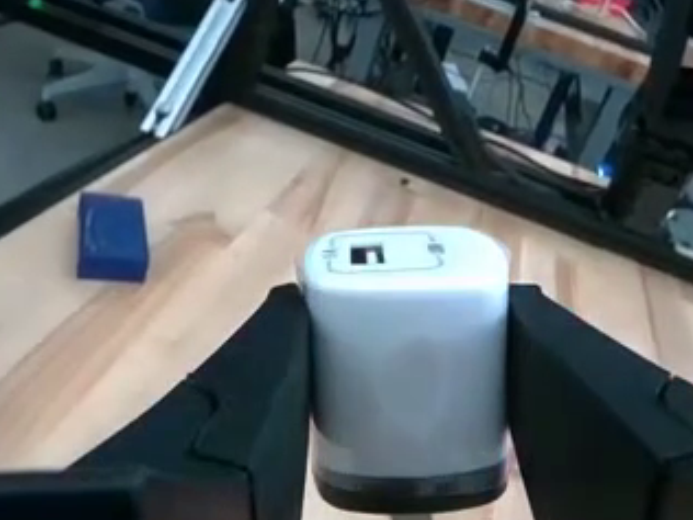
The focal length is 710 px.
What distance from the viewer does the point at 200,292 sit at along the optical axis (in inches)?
15.23

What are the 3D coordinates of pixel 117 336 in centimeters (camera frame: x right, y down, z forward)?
(-10.7, 3.5, 33.9)

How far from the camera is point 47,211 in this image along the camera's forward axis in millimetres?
405

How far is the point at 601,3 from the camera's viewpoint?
172.6 cm

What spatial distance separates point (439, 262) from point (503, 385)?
1.9cm

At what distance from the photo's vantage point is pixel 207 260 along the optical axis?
412mm

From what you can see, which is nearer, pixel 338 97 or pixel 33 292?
pixel 33 292

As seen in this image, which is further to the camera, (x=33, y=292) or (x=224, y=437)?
(x=33, y=292)

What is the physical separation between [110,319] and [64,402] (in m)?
0.058

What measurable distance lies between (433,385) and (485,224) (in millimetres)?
476

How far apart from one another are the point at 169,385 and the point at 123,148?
0.227m

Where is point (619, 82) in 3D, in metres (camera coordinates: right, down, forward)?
(0.578, -0.376, 1.480)

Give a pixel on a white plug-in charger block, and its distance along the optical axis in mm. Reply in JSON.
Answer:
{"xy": [402, 354], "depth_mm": 99}

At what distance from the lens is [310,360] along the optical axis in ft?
0.312

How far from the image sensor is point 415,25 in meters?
0.552

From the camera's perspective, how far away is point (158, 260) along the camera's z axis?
1.308ft

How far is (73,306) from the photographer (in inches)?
13.68

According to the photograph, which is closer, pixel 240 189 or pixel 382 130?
pixel 240 189
